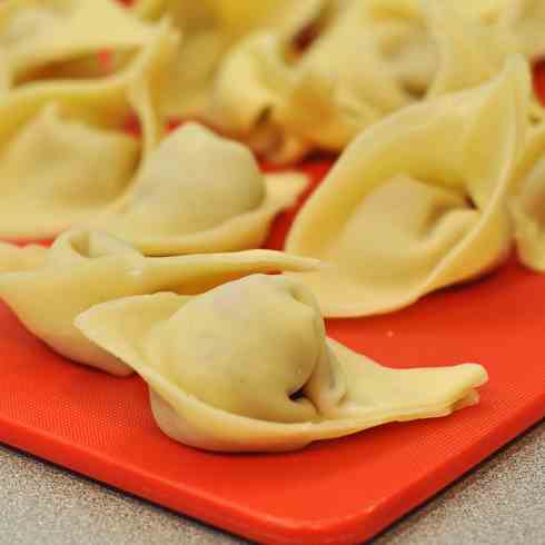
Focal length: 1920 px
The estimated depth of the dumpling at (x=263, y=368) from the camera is 24.1 cm.
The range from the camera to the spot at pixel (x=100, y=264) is 26.8 cm.
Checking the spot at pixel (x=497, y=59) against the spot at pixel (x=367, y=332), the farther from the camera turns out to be the spot at pixel (x=497, y=59).
